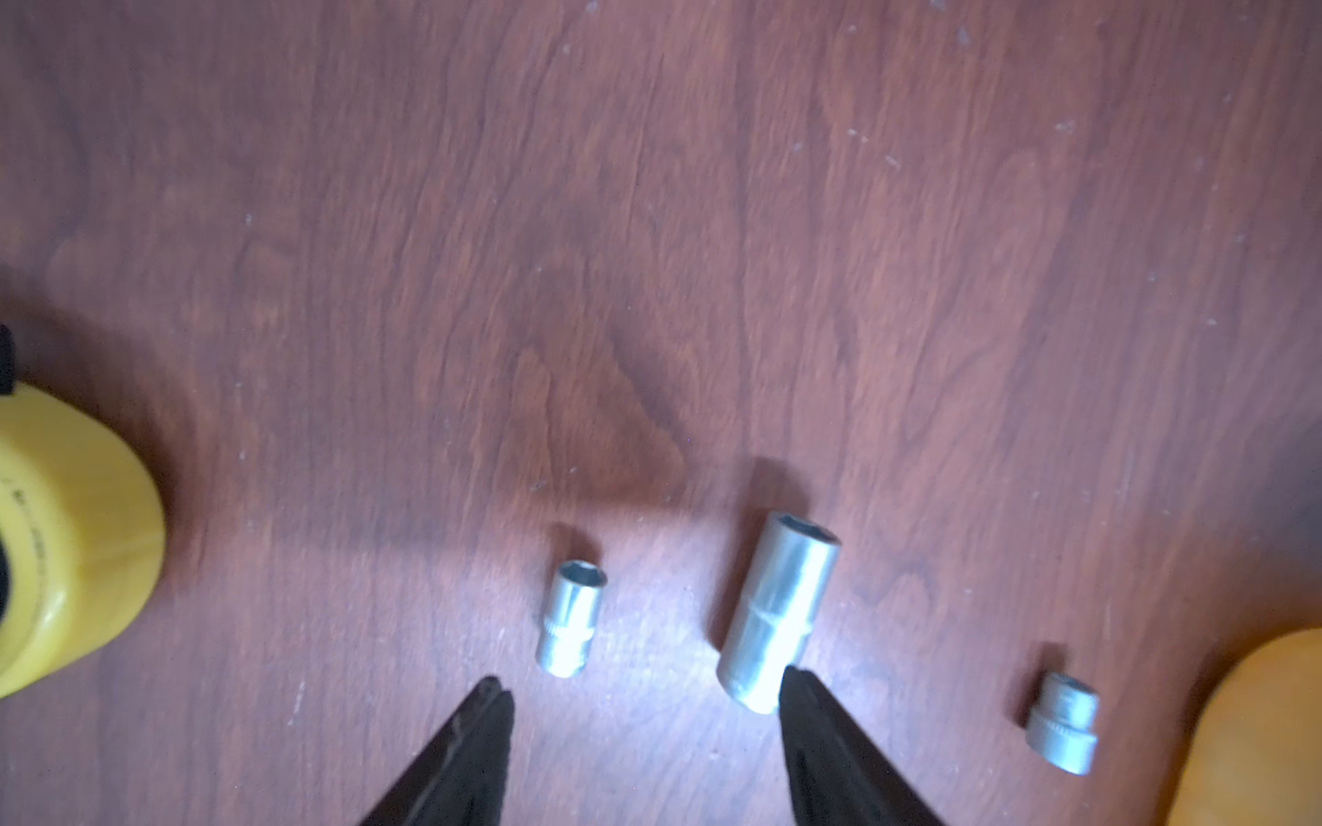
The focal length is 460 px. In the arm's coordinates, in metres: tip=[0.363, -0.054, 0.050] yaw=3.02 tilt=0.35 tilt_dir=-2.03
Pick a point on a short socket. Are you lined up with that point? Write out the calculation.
Short socket: at (571, 609)
Where the gripper would land: (637, 595)
Error right in the image: about -0.018 m
Error up in the image: about 0.004 m
Image right, in the arm's axes = (cos(yaw), sin(yaw)) = (cos(3.02), sin(3.02)) = (-0.993, 0.121)
Image up, in the arm's axes = (-sin(yaw), cos(yaw)) = (-0.121, -0.993)
Move = error right * image right + error up * image up = -0.018 * (-0.993, 0.121) + 0.004 * (-0.121, -0.993) = (0.017, -0.006) m
New position = tip + move = (0.363, -0.054) + (0.017, -0.006) = (0.380, -0.060) m
Distance to move = sqrt(0.017^2 + (-0.006)^2) = 0.018 m
Lined up (within 0.02 m)? 0.018 < 0.02, so yes
